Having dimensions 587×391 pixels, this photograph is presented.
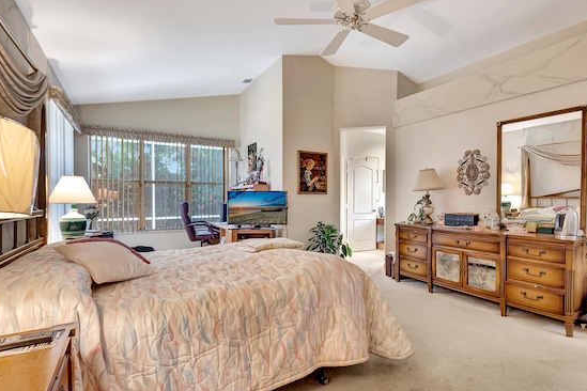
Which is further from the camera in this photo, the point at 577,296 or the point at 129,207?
the point at 129,207

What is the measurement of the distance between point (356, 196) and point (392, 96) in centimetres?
235

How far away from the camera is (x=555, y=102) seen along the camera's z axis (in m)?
3.06

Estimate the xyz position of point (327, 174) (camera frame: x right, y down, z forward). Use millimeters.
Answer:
(576, -337, 5184)

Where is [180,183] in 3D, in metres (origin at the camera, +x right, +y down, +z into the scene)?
(-2.12, -0.22, 6.11)

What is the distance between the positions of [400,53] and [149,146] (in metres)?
4.52

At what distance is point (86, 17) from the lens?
9.49 ft

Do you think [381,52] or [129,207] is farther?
[129,207]

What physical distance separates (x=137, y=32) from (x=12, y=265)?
2694 millimetres

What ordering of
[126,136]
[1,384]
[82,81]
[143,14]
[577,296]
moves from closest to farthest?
[1,384]
[577,296]
[143,14]
[82,81]
[126,136]

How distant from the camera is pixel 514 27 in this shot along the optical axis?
11.2 feet

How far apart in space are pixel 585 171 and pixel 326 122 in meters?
3.38

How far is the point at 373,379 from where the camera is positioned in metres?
1.98

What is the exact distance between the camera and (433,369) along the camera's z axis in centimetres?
207

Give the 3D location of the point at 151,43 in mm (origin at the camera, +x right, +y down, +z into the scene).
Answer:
(-1564, -1685, 3642)

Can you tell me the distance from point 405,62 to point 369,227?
3.51 meters

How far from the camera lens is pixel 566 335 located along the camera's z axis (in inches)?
98.7

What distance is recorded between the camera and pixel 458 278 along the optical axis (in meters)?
3.47

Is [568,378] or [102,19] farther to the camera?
[102,19]

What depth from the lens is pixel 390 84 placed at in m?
5.01

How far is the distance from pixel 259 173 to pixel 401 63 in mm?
2859

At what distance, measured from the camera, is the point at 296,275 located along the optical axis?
1.89 meters

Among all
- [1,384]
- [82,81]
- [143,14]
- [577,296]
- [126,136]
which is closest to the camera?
[1,384]
